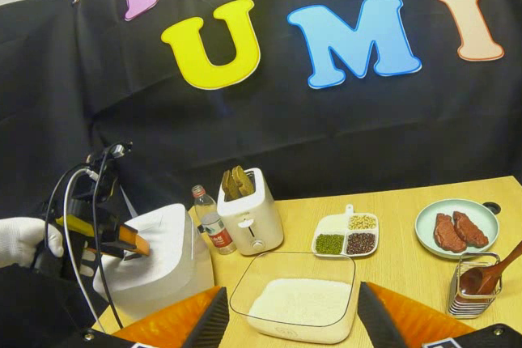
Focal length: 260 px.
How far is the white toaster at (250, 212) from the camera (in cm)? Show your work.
True size ~ 12.9 cm
Endpoints: (224, 224), (274, 202)
Size in pixels = sqrt((274 - 224)**2 + (224 - 202)**2) = 55 px
Depth = focal length * true size / size in pixels = 260 * 12.9 / 55 = 61.0 cm
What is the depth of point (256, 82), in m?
0.745
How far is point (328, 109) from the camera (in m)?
0.754
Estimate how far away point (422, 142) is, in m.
0.742
